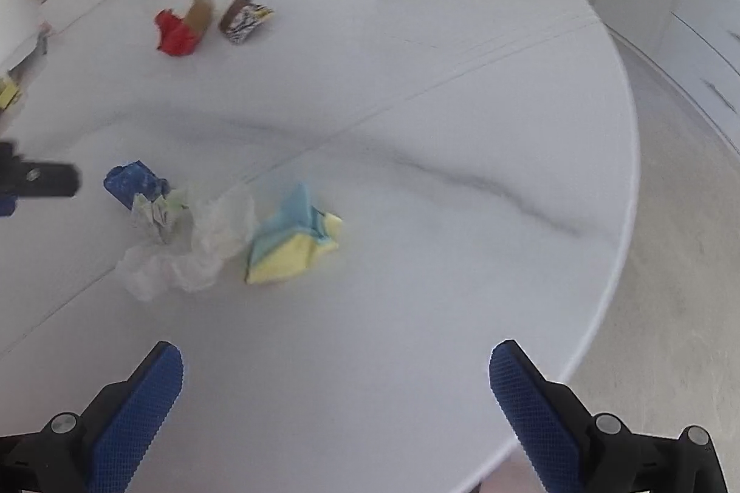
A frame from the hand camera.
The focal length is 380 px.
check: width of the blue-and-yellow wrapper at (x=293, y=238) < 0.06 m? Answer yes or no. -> yes
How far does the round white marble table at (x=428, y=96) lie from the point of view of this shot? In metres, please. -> approx. 0.268 m
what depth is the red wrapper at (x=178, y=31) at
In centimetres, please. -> approx. 32.7 cm
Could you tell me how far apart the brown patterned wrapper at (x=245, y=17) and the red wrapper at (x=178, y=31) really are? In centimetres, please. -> approx. 7.4 cm
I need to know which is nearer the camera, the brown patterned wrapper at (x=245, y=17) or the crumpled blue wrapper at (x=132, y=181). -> the crumpled blue wrapper
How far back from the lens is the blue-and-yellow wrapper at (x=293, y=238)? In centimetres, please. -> approx. 21.1 cm
